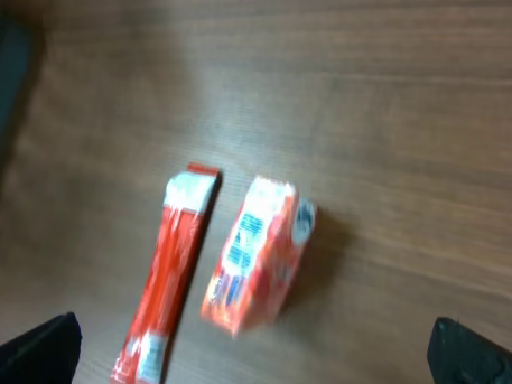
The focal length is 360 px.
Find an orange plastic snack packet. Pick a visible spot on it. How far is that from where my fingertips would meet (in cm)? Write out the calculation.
Where the fingertips would meet: pixel (253, 333), depth ≈ 9.5 cm
Orange plastic snack packet: pixel (253, 274), depth ≈ 16.4 cm
Ahead = object depth − fingertip depth = 16.4 − 9.5 = 6.9 cm
Right of the fingertips ≈ 0.0 cm
Down from the fingertips ≈ -0.1 cm
Total distance = √(ahead² + right² + down²) = √(6.9² + 0.0² + (-0.1)²) = 6.9 cm
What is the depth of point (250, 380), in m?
0.209
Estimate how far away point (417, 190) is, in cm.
19.6
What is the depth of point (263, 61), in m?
0.249
